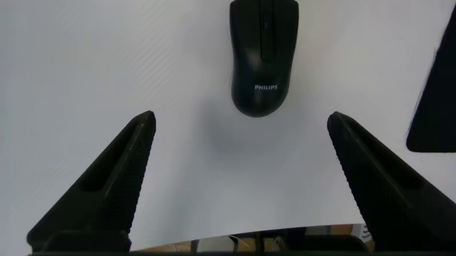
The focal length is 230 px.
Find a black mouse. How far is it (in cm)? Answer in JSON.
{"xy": [263, 18], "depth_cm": 18.6}
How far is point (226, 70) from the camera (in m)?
0.226
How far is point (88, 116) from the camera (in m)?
0.232
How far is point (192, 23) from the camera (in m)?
0.209
